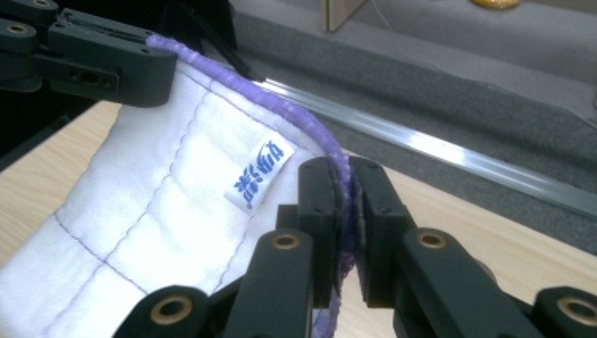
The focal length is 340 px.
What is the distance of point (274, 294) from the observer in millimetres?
56

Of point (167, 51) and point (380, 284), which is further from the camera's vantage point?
point (167, 51)

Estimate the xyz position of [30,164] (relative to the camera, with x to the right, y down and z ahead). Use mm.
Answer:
(-355, -6, 459)

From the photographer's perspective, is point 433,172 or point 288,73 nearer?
point 433,172

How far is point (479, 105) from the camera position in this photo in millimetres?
1310

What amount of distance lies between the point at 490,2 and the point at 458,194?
1192mm

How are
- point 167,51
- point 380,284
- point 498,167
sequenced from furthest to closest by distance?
point 498,167
point 167,51
point 380,284

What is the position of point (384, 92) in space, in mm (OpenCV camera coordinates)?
(352, -312, 1398)

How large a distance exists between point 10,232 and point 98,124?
0.173 metres

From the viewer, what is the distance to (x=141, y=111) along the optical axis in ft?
0.488

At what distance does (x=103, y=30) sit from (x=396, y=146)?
1.176 metres

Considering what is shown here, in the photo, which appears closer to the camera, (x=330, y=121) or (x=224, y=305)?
(x=224, y=305)

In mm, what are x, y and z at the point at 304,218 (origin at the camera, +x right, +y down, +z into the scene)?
(1, 11, 76)

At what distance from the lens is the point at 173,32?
1.419m

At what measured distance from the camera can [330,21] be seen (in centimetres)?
162.8

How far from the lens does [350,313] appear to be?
31.5 centimetres

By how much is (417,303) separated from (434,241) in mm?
13

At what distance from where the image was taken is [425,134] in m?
1.253

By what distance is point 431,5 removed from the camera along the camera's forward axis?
1758mm

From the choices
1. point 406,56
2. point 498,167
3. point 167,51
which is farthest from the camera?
point 406,56

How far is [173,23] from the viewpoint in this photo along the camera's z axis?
1.399m

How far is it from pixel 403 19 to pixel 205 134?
71.69 inches

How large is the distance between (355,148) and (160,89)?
1.134 metres
